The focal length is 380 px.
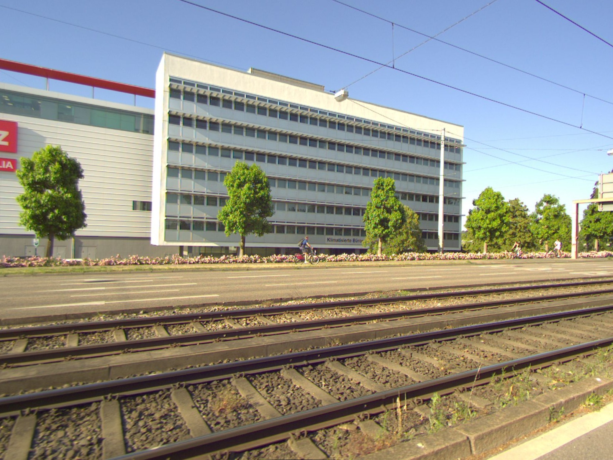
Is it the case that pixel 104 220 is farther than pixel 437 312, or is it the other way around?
pixel 104 220

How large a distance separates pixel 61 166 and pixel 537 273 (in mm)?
27148

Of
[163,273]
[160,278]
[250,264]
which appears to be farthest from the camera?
[250,264]

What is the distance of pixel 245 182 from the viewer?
26100 mm

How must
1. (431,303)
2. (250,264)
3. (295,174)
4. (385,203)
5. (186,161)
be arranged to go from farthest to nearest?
(295,174) > (186,161) > (385,203) > (250,264) > (431,303)

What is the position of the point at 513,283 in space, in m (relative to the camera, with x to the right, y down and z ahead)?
(7.56, 1.87, 13.89)

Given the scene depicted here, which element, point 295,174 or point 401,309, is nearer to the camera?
point 401,309

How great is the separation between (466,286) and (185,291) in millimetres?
9088

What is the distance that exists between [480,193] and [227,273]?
102ft

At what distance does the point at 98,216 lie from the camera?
60.9 metres

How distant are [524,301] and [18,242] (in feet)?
220

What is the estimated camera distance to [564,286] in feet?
45.1

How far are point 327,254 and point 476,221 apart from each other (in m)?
17.1

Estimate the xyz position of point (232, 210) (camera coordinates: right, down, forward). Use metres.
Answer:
(-5.15, -1.33, 26.15)

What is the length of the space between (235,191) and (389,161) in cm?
4856

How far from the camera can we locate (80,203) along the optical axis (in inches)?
922

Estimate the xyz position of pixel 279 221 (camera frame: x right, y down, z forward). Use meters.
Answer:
(-4.03, -1.24, 56.85)

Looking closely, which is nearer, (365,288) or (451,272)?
(365,288)

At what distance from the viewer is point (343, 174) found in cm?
6433

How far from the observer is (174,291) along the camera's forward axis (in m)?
10.9

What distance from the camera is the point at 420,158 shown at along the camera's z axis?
240ft

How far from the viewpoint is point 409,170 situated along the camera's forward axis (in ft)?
232

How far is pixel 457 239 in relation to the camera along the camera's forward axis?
78376 millimetres
